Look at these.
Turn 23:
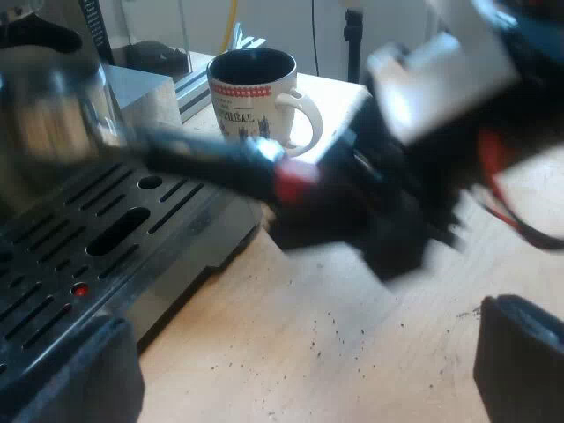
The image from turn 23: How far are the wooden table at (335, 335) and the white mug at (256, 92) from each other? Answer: 21.4 cm.
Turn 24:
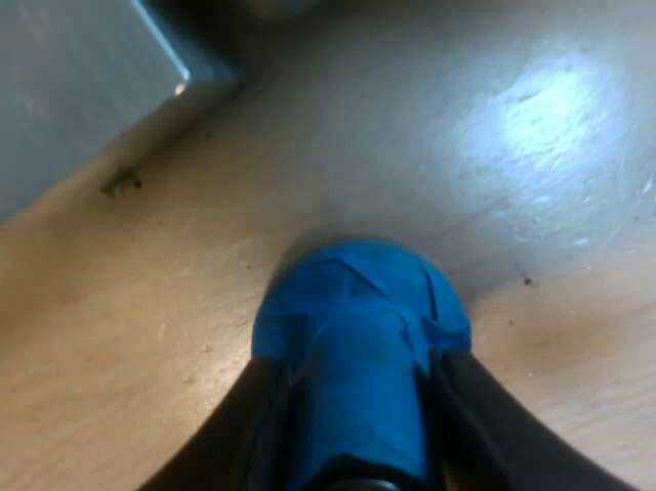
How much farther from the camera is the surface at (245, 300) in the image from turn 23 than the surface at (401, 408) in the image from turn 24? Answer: 30.2 cm.
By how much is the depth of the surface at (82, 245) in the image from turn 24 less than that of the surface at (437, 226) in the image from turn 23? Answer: 9.7 cm.
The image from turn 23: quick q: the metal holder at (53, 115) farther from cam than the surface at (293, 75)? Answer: Nope.
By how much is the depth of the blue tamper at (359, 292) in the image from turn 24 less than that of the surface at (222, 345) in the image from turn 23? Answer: 23.8 cm.
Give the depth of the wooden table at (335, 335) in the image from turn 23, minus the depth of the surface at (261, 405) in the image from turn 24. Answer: 26.9 cm.
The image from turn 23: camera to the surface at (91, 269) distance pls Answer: 34.4 cm.
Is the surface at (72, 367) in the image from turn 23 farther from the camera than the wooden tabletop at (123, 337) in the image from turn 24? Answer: Nope.
